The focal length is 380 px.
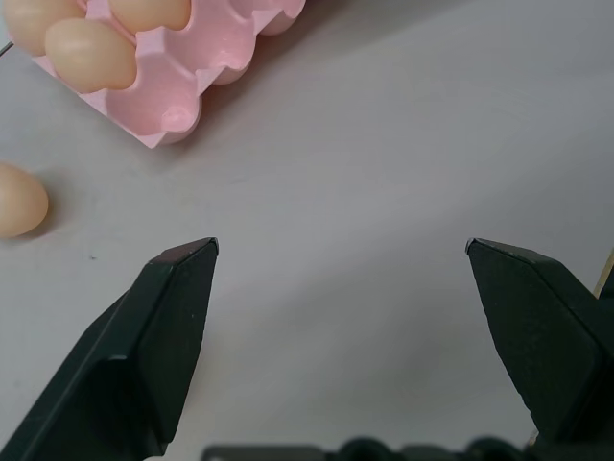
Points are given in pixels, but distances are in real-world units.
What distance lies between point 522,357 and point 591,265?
11.0 cm

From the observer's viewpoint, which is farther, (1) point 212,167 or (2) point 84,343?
(1) point 212,167

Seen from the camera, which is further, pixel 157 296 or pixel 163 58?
pixel 163 58

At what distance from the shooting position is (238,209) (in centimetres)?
19.2

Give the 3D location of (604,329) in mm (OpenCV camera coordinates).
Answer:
(49, 16, 61)

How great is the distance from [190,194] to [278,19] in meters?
0.107

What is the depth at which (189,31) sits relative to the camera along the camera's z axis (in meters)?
0.207

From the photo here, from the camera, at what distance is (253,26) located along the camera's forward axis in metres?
0.194

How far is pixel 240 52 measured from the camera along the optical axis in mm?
206

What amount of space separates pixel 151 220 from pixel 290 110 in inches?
3.79

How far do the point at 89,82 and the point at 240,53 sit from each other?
8.0cm

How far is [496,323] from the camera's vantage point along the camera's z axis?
9.0cm

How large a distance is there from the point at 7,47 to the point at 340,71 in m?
0.226

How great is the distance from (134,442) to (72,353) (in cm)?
1.9

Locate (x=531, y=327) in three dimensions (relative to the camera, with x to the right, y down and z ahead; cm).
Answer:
(4.5, 1.9, 7.5)

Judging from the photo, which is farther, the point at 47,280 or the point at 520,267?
the point at 47,280

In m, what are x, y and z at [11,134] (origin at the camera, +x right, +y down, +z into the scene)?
(-0.179, -0.059, 0.226)

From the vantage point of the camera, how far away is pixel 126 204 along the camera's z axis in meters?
0.202

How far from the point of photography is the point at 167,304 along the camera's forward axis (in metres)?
0.067

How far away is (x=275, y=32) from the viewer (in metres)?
0.216

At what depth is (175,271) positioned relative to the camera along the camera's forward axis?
7.2cm
